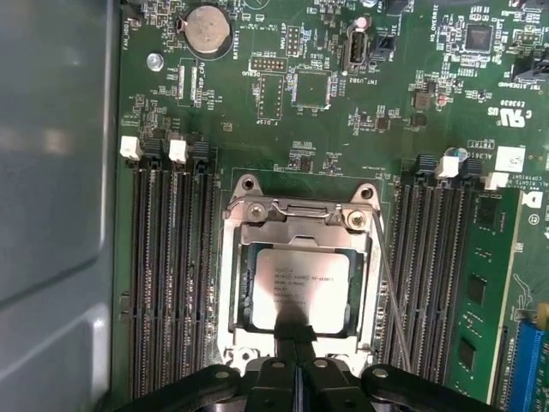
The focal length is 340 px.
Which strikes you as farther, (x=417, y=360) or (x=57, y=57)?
(x=417, y=360)

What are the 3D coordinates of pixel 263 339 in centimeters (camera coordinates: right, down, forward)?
(-0.5, 6.1, 16.1)

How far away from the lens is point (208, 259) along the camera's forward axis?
16.4 cm

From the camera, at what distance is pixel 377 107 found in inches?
6.23

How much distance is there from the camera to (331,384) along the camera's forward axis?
9.9 cm

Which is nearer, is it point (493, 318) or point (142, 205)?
point (493, 318)

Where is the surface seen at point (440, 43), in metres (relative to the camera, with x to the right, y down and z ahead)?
(0.077, -0.077, 0.155)

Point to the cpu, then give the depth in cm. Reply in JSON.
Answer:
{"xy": [300, 287], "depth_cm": 15.9}

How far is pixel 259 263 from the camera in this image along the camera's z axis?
158 millimetres

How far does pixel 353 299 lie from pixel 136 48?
15.6 centimetres

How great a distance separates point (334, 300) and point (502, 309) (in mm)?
68

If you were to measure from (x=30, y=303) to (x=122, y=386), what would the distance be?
0.085 metres

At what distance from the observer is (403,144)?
0.525ft

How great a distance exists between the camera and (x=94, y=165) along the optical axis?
14.7 centimetres

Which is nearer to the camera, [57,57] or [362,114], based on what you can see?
[57,57]

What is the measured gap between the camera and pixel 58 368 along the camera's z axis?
137mm

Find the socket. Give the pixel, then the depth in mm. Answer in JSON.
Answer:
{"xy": [233, 284], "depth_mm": 164}

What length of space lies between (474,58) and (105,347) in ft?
0.743

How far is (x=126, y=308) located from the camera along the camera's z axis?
168mm
